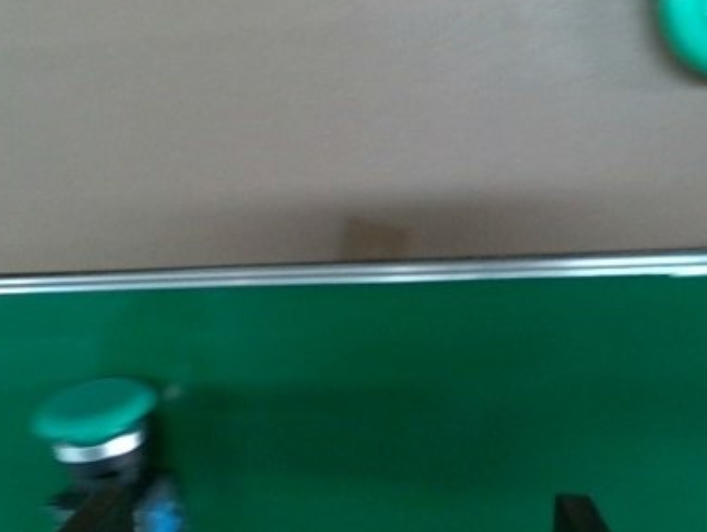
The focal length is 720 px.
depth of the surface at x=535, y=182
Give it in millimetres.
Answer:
About 299 millimetres from the camera.
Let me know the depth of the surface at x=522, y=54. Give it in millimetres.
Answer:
It's roughly 288 millimetres from the lens.
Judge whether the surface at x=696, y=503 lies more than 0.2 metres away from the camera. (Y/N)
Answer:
Y
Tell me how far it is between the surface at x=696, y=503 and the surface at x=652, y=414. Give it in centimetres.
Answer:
That's roughly 3.6 centimetres.
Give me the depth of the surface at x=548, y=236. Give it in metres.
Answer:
About 0.303 metres.
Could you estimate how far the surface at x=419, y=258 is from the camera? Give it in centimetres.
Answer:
I'd estimate 31.6 centimetres.
